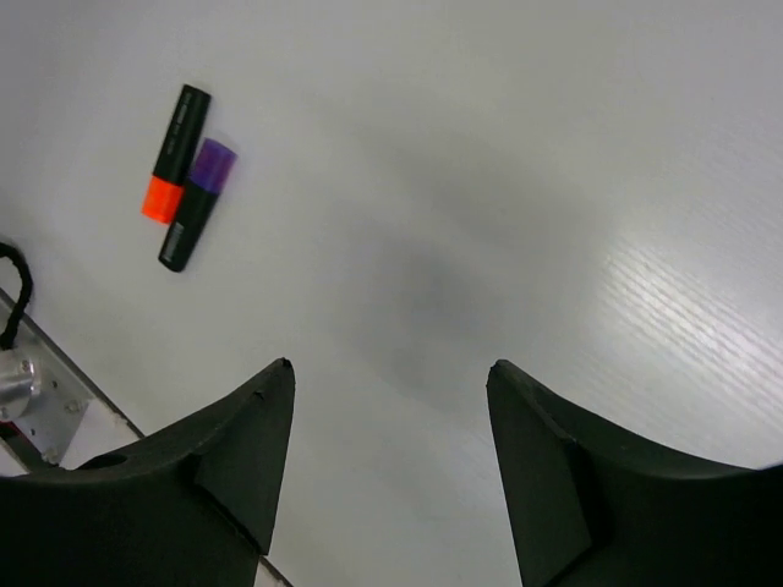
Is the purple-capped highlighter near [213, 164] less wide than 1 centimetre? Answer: no
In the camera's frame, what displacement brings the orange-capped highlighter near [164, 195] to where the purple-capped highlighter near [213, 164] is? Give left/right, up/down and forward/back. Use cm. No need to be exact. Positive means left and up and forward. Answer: (-4, +2, -2)
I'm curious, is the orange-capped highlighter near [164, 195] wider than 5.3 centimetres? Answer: no
